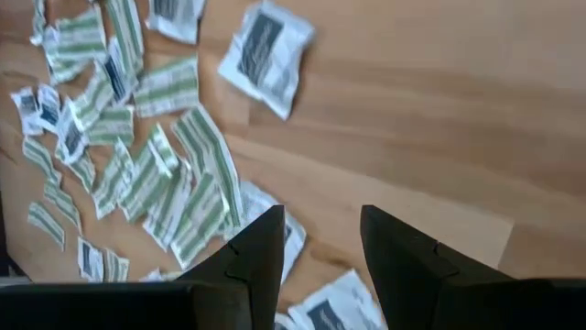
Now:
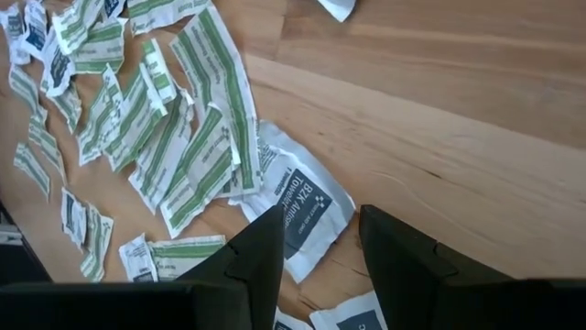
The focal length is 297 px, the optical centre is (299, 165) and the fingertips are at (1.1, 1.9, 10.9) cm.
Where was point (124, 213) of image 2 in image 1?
[139, 253]
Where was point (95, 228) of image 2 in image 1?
[113, 269]
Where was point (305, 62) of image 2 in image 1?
[266, 141]
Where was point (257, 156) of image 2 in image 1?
[241, 203]
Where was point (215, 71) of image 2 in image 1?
[206, 145]
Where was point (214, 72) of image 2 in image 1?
[205, 146]
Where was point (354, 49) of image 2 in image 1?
[295, 133]
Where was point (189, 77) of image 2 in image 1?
[187, 149]
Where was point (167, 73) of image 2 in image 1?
[169, 147]
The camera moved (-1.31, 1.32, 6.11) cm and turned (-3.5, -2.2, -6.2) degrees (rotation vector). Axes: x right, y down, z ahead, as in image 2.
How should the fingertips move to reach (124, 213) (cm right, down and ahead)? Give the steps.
In image 1: (139, 253)
Lens distortion: small
Without the rotation = (139, 253) rotated by (3.5, 2.2, 6.2) degrees = (148, 216)
Disparity in x = 148 - 124 = 24 px
Pixels from centre = 148 - 299 = -151 px
Depth = (focal length · move right - pixels from centre · move ahead) / disparity = (297 · (-1.31) - (-151) · 6.11) / 24 = (-389.07 - (-922.61)) / 24 = 533.54 / 24 = 22.2 cm
Right of the camera = (x - centre x) · depth / focal length = (124 - 299) · 22.2 / 297 = -13.1 cm
Down from the camera = (y - centre y) · depth / focal length = (213 - 165) · 22.2 / 297 = 3.6 cm
From the fingertips = (right, down, depth) - fingertips = (-13.1, 3.6, 22.2) - (1.1, 1.9, 10.9) = (-14.2, 1.7, 11.3) cm
Between the fingers? no
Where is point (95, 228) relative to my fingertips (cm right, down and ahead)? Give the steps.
In image 1: (113, 269)
Lens distortion: small
Without the rotation = (113, 269) rotated by (3.5, 2.2, 6.2) degrees = (123, 228)
Disparity in x = 123 - 95 = 28 px
Pixels from centre = 123 - 299 = -176 px
Depth = (focal length · move right - pixels from centre · move ahead) / disparity = (297 · (-1.31) - (-176) · 6.11) / 28 = (-389.07 - (-1075.36)) / 28 = 686.29 / 28 = 24.5 cm
Right of the camera ≈ -17.1 cm
Down from the camera ≈ 5.3 cm
From the fingertips = (right, down, depth) - fingertips = (-17.1, 5.3, 24.5) - (1.1, 1.9, 10.9) = (-18.2, 3.4, 13.6) cm
Between the fingers? no
